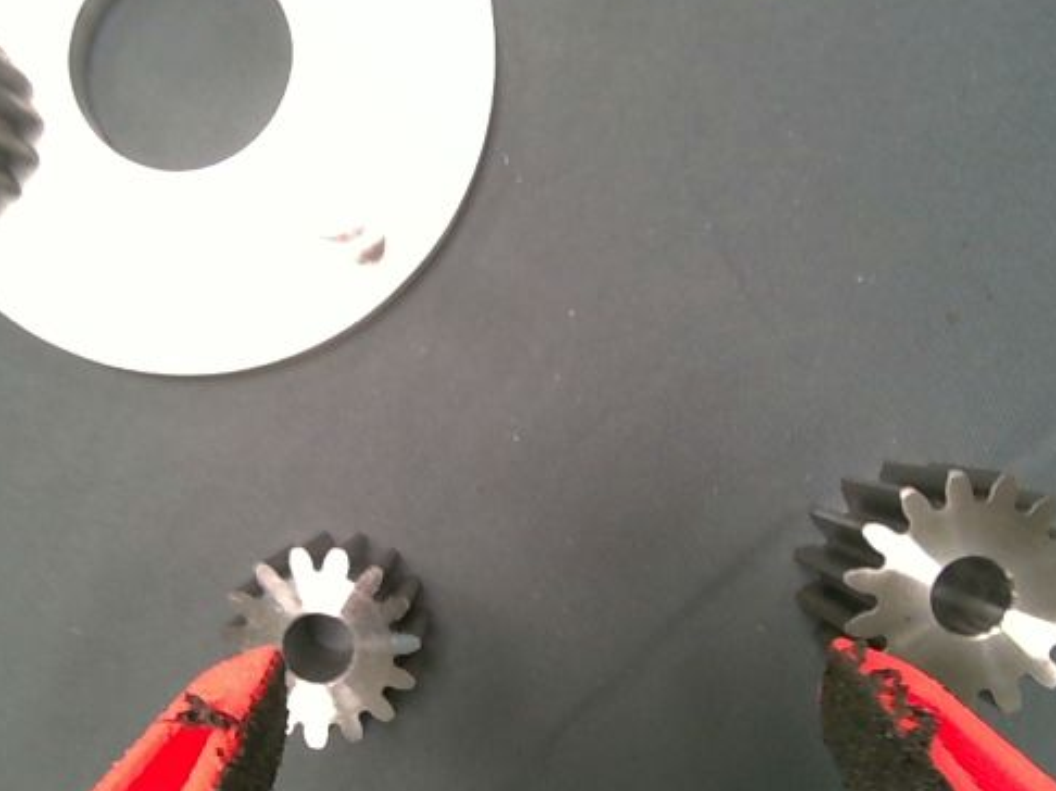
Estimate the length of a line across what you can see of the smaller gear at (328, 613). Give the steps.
True size ≈ 4.1 cm
Edge pixels: (292, 551), (390, 720)
Size in the image = √((390 - 292)² + (720 - 551)²) = 195 px
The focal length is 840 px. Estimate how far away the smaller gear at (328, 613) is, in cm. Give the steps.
Distance from the camera = focal length · true size / size in the image = 840 · 4.1 / 195 = 17.7 cm
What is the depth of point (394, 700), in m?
0.196
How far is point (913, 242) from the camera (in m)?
0.189
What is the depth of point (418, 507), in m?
0.194
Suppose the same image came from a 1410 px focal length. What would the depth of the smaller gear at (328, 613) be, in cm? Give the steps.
Distance from the camera = focal length · true size / size in the image = 1410 · 4.1 / 195 = 29.6 cm
